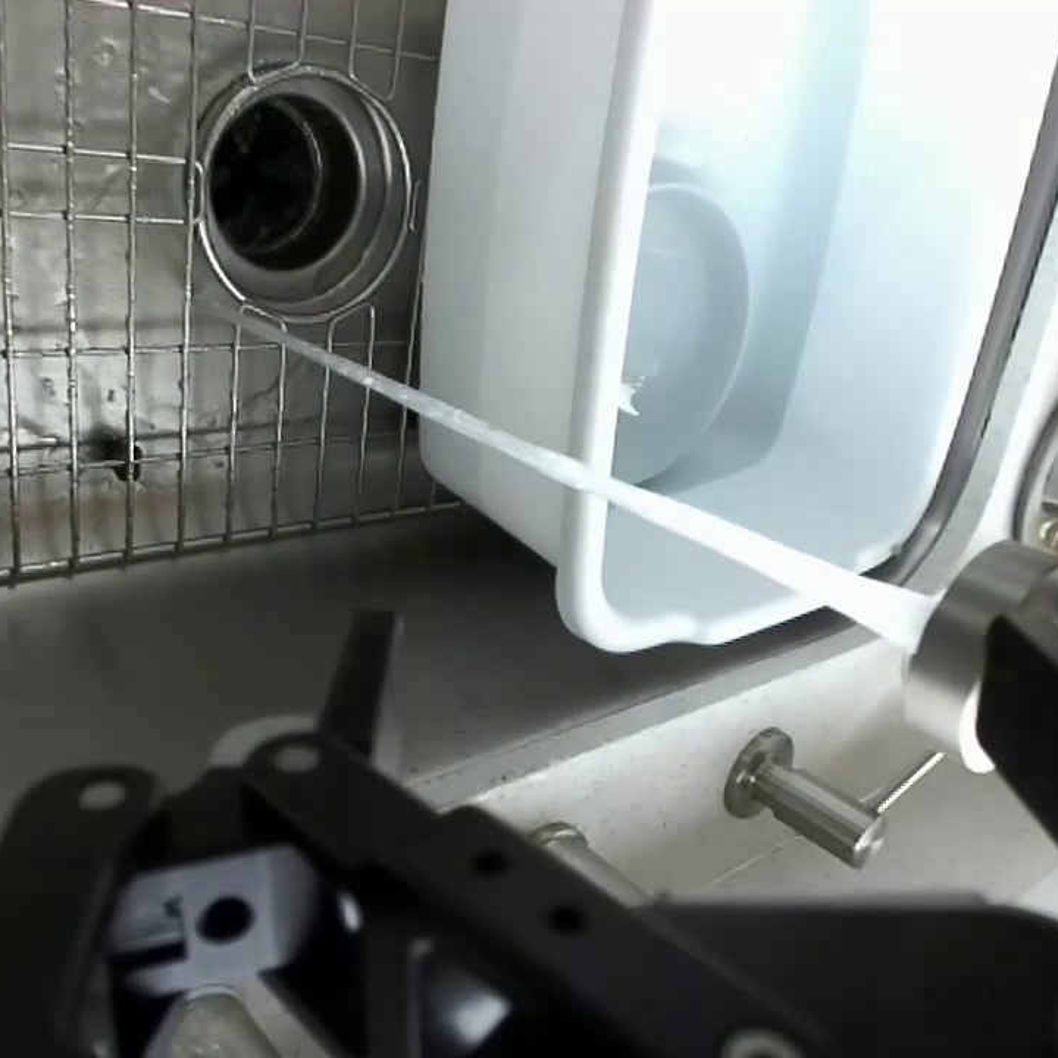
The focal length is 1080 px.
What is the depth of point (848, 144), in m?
0.63
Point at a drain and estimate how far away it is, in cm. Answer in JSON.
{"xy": [304, 222], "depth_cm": 57.5}
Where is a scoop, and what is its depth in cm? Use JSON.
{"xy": [885, 607], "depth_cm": 26.4}
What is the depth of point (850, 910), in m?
0.10
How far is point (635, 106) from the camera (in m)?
0.41
